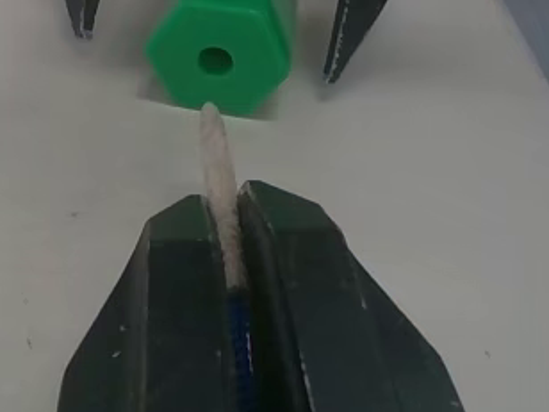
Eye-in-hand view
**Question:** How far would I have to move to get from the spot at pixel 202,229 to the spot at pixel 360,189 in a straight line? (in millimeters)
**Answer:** 70 millimeters

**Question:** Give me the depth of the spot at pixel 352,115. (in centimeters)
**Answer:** 16 centimeters

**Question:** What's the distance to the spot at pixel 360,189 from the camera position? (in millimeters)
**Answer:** 148 millimeters

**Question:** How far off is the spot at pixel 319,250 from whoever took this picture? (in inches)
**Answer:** 3 inches

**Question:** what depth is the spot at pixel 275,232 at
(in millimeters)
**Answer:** 80 millimeters

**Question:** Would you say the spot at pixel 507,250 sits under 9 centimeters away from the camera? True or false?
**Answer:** false

